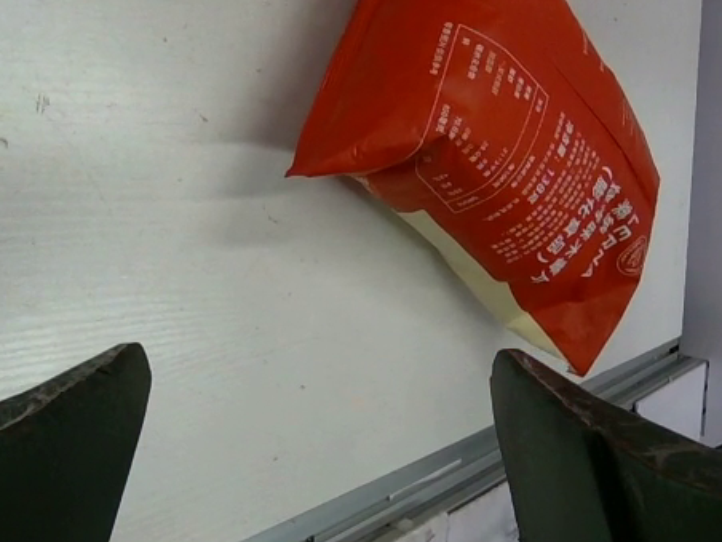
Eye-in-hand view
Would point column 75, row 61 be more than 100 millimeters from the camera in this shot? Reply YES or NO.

YES

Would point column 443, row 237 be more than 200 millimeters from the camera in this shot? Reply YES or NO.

YES

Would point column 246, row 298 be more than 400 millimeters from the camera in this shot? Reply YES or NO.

NO

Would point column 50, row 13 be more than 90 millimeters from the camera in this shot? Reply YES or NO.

YES

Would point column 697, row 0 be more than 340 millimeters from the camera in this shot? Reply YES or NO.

YES

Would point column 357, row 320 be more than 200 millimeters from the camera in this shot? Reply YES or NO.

YES

